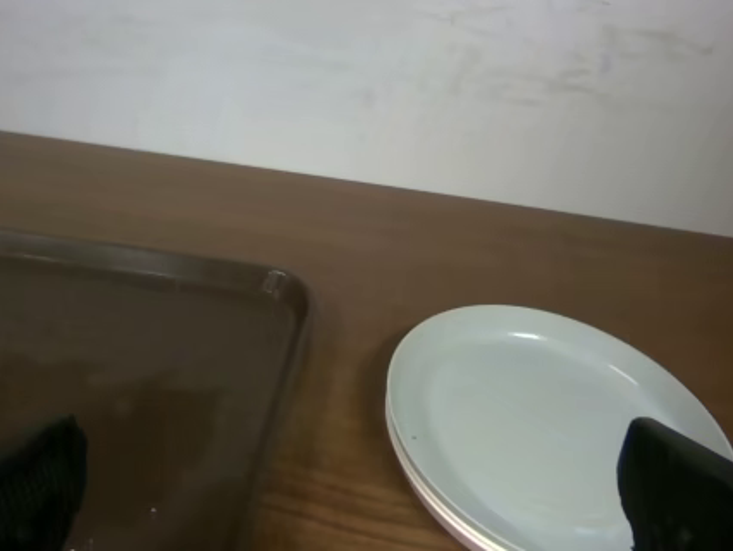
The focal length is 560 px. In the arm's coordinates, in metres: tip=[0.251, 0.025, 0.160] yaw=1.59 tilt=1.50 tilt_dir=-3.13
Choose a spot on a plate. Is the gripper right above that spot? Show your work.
Plate: pixel (520, 388)
Where the gripper would land: below the image
Error right in the image ~ 0.119 m
Error up in the image ~ 0.194 m
Image right, in the arm's axes = (cos(yaw), sin(yaw)) = (cos(1.59), sin(1.59)) = (-0.019, 1.000)
Image up, in the arm's axes = (-sin(yaw), cos(yaw)) = (-1.000, -0.019)
Move = error right * image right + error up * image up = 0.119 * (-0.019, 1.000) + 0.194 * (-1.000, -0.019) = (-0.196, 0.115) m
Goal = tip + move = (0.251, 0.025) + (-0.196, 0.115) = (0.055, 0.140) m
Distance to move = sqrt((-0.196)**2 + 0.115**2) = 0.227 m
Lined up (within 0.02 m)? 0.227 >= 0.02, so no
